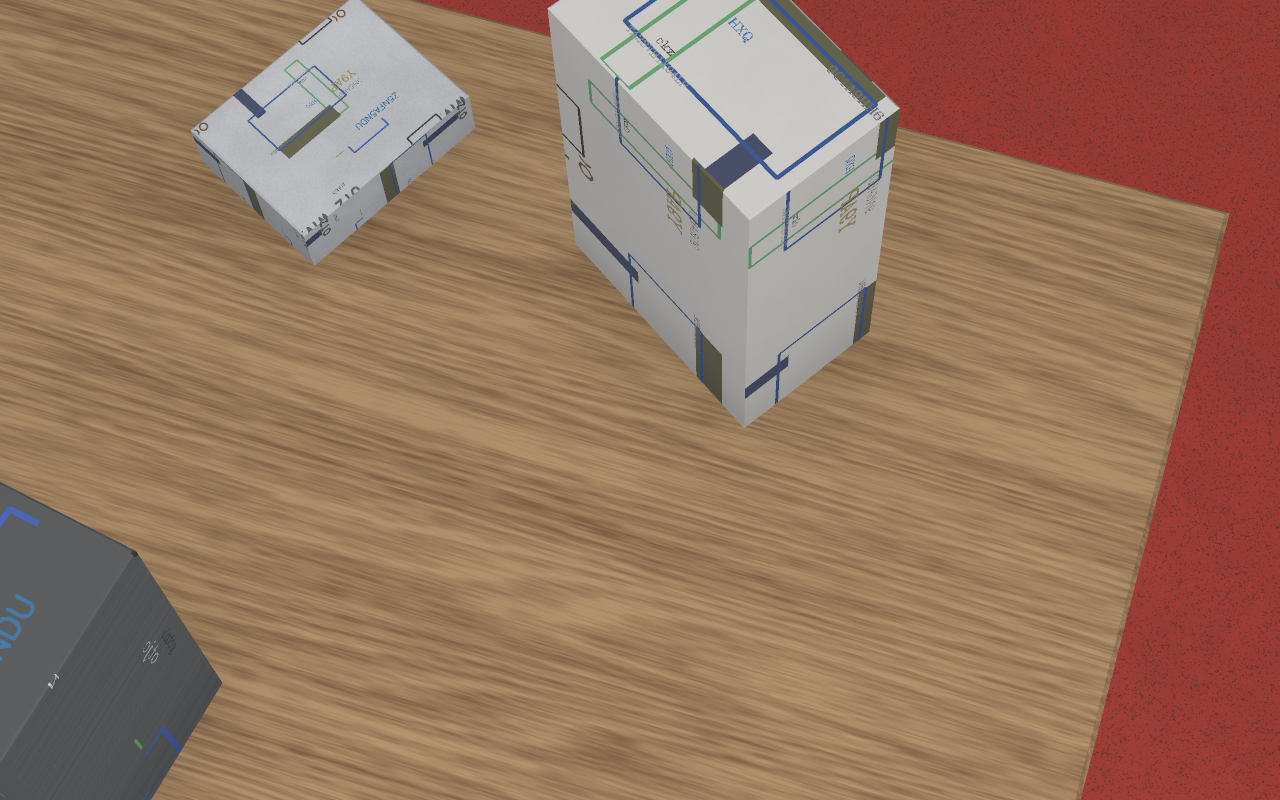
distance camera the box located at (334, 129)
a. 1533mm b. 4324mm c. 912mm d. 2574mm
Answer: c. 912mm
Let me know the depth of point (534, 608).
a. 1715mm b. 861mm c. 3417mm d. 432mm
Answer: b. 861mm
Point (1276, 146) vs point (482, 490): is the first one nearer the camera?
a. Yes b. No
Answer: b. No
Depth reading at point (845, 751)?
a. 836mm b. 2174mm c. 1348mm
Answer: a. 836mm
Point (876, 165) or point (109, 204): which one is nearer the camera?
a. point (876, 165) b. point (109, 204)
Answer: a. point (876, 165)
